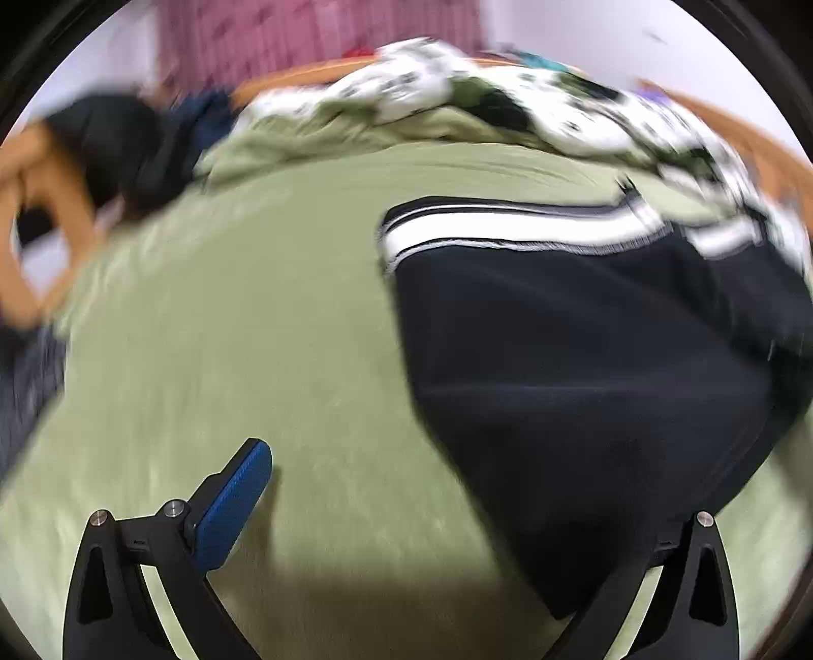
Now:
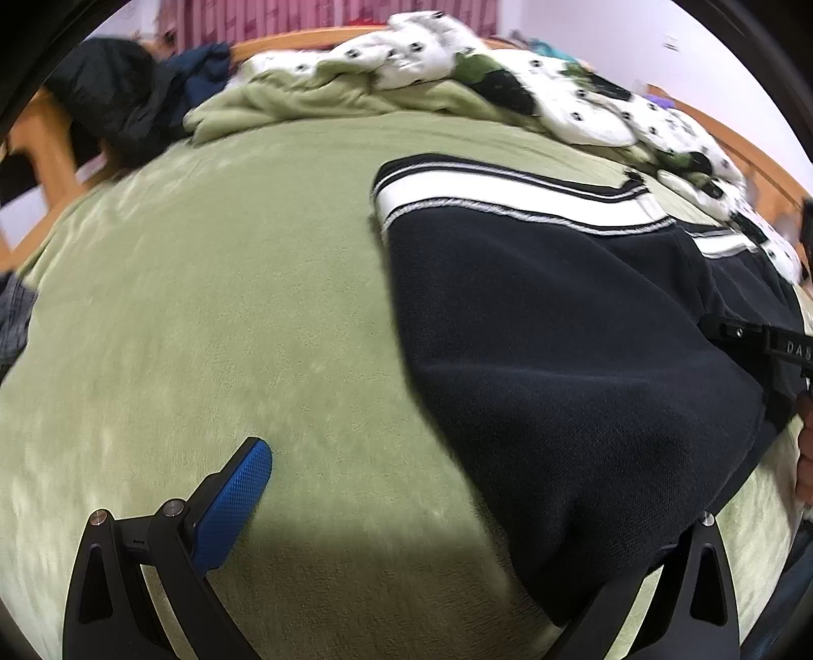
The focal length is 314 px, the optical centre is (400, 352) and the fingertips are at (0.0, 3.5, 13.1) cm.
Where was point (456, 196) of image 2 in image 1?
[454, 236]
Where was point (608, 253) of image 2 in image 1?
[606, 270]
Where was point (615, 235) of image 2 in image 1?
[613, 252]
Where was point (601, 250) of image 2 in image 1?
[599, 268]
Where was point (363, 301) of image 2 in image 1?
[374, 341]
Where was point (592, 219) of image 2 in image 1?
[589, 239]
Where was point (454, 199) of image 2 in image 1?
[452, 239]
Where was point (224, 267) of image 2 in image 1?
[250, 313]
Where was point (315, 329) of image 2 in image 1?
[333, 370]
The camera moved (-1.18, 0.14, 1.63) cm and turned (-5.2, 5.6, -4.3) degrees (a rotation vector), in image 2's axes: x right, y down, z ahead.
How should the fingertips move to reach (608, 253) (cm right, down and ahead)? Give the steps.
Same point in image 1: (606, 270)
Lens distortion: too large to triangulate
Depth ≈ 16.2 cm
Right of the camera ≈ 13.4 cm
Down from the camera ≈ -6.4 cm
From the fingertips = (right, down, depth) − fingertips = (13.4, -6.4, 16.2) − (0.0, 3.5, 13.1) = (13.4, -9.9, 3.1) cm
Would the fingertips close on that exact spot? no
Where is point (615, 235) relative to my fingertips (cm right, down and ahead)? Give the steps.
Same point in image 1: (613, 252)
Lens distortion: too large to triangulate
Depth ≈ 17.6 cm
Right of the camera ≈ 15.5 cm
Down from the camera ≈ -8.5 cm
From the fingertips = (right, down, depth) − fingertips = (15.5, -8.5, 17.6) − (0.0, 3.5, 13.1) = (15.5, -12.0, 4.5) cm
Would the fingertips close on that exact spot? no
